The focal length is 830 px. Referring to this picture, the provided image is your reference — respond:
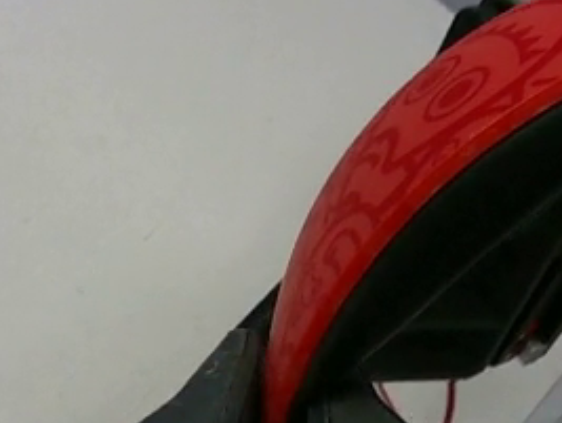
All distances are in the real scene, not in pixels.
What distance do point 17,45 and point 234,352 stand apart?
566mm

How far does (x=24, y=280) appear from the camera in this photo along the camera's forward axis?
53.0 centimetres

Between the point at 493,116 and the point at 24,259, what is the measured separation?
0.482 m

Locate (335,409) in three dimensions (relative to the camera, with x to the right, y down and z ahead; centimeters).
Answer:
(0.7, 2.5, 10.2)

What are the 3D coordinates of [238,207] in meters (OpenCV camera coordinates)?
(-0.030, -0.002, 0.602)

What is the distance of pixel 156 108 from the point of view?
638 millimetres

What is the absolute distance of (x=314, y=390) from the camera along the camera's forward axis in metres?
0.109

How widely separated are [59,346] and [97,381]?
0.109ft

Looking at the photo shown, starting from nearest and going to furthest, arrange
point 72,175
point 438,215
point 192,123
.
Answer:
point 438,215 → point 72,175 → point 192,123

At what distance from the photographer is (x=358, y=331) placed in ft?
0.353

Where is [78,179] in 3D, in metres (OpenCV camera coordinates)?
(-0.141, -0.021, 0.584)

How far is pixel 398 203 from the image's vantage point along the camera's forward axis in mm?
101

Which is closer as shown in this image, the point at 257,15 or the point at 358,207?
the point at 358,207

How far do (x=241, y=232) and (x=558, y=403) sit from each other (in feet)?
0.837

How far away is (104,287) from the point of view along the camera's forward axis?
0.539 meters

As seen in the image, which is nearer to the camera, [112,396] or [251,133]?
[112,396]

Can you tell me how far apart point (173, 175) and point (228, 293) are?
0.337ft

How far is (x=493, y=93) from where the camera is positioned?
10.1 cm

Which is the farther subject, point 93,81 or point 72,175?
point 93,81

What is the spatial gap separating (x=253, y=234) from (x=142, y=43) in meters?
0.196

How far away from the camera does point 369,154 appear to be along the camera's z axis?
0.375 ft

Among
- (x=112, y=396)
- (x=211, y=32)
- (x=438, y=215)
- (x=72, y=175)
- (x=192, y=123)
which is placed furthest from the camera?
(x=211, y=32)

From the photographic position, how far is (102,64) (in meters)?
0.651
